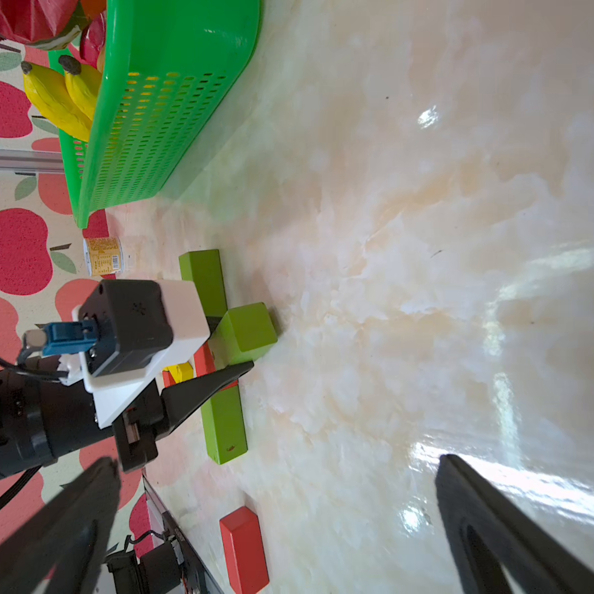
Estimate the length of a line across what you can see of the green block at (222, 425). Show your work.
Actual span ≈ 3.7 cm
Edge pixels: (203, 428), (243, 422)
Span in pixels = √((243 - 203)² + (428 - 422)²) = 40 px
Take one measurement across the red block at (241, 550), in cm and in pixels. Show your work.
Actual span ≈ 3.5 cm
Edge pixels: (225, 554), (263, 547)
Span in pixels = √((263 - 225)² + (554 - 547)²) = 39 px
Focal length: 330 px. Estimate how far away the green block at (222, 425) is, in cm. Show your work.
Distance from the camera = focal length × actual span / span in pixels = 330 × 3.7 / 40 = 30.5 cm
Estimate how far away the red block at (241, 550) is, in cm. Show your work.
Distance from the camera = focal length × actual span / span in pixels = 330 × 3.5 / 39 = 29.6 cm
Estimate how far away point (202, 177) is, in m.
0.321
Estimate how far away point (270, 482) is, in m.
0.286
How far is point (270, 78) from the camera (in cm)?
22.0
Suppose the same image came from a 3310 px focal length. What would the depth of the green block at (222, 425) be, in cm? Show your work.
Distance from the camera = focal length × actual span / span in pixels = 3310 × 3.7 / 40 = 306.2 cm
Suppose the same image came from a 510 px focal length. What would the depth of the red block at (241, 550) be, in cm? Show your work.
Distance from the camera = focal length × actual span / span in pixels = 510 × 3.5 / 39 = 45.8 cm
